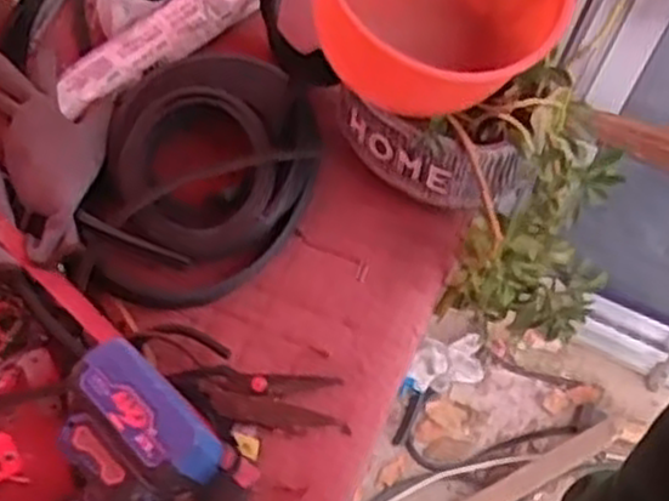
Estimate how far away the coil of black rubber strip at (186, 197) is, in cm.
76.9
